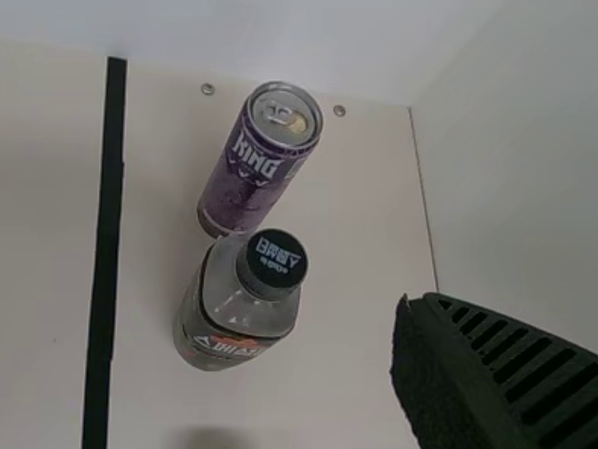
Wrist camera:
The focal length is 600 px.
depth of the point at x=504, y=229 - 52.2 cm
depth of the point at x=210, y=122 - 57.6 cm
depth of the point at x=79, y=84 - 54.2 cm
depth of the point at x=119, y=181 - 51.4 cm
depth of the point at x=92, y=168 - 51.0 cm
depth of the point at x=429, y=350 - 9.2 cm
